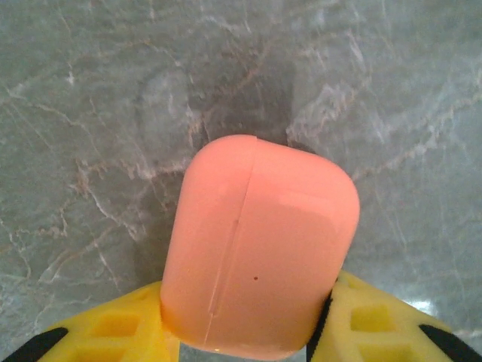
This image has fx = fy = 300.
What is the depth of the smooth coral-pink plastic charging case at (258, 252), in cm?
7.2
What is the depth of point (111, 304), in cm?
7.5
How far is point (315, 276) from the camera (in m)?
0.071
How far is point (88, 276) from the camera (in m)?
0.094
